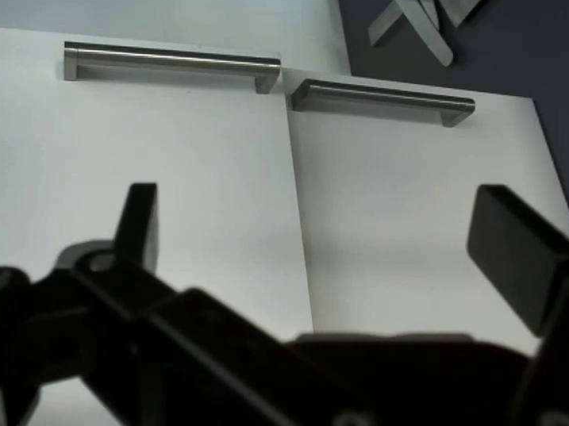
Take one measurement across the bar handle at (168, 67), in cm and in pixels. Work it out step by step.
Actual size ~ 18.7 cm
Endpoints: (64, 60), (278, 75)
Size in pixels = sqrt((278 - 64)**2 + (75 - 60)**2) = 215 px
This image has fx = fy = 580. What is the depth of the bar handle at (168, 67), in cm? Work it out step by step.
Distance = focal length * actual size / size in pixels = 580 * 18.7 / 215 = 50.4 cm
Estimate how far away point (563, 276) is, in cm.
12.1
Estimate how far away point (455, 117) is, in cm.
56.0
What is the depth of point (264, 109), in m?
0.535
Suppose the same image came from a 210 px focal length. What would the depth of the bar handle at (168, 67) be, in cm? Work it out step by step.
Distance = focal length * actual size / size in pixels = 210 * 18.7 / 215 = 18.3 cm
